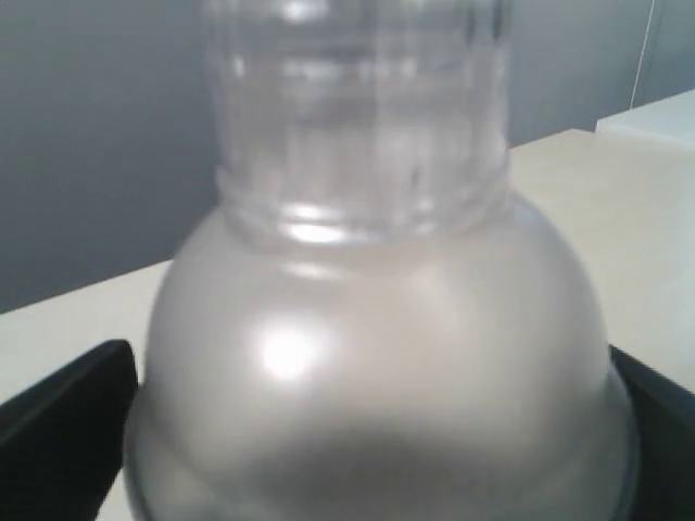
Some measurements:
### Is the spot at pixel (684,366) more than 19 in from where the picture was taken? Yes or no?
No.

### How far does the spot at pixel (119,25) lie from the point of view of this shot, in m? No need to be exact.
0.69

